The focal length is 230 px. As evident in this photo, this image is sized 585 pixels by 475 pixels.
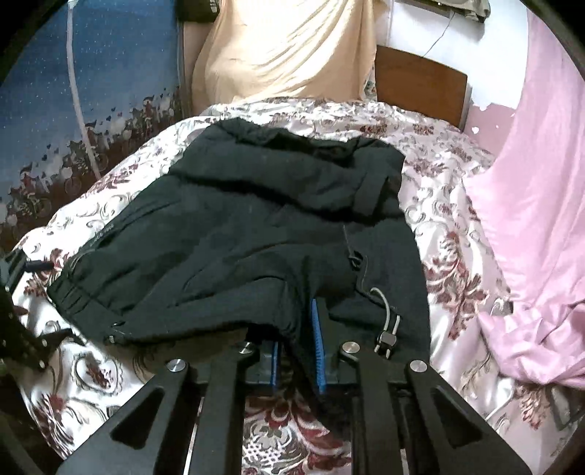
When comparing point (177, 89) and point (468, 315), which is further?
point (177, 89)

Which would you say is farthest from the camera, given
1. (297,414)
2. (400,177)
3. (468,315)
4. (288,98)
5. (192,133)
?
(288,98)

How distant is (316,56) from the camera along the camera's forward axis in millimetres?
1007

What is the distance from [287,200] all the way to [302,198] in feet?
0.08

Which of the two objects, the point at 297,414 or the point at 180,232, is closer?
the point at 297,414

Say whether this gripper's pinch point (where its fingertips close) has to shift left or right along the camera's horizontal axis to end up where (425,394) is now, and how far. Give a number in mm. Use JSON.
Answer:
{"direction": "right", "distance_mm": 40}

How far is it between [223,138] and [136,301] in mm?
454

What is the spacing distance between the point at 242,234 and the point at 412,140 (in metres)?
0.83

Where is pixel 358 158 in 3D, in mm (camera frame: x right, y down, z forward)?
(141, -194, 452)

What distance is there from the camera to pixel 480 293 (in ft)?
0.85

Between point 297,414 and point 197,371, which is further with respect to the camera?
point 297,414

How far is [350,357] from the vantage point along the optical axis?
72 millimetres

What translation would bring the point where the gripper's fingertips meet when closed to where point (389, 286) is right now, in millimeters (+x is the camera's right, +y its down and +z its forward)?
(109, 9, 110)

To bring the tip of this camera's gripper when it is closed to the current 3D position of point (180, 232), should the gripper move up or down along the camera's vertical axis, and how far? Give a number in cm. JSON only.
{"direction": "up", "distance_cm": 5.5}

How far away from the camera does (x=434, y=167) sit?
588 mm

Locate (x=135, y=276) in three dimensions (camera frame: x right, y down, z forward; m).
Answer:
(-0.186, 0.034, 0.217)

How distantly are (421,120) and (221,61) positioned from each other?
1.33 meters

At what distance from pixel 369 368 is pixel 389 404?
17mm

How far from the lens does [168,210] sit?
1.023 ft

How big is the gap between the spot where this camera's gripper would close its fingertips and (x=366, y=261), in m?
0.16

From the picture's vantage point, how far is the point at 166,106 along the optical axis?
990mm

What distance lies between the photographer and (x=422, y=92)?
1.15 meters

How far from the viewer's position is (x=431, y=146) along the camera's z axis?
757mm

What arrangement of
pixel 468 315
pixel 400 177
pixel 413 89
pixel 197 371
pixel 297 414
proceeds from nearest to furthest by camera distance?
pixel 197 371 → pixel 297 414 → pixel 468 315 → pixel 400 177 → pixel 413 89

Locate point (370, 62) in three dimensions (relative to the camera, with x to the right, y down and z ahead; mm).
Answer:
(545, -1300, 1119)

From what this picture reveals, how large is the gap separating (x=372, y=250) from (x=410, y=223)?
17.2cm

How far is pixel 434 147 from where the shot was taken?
2.485 feet
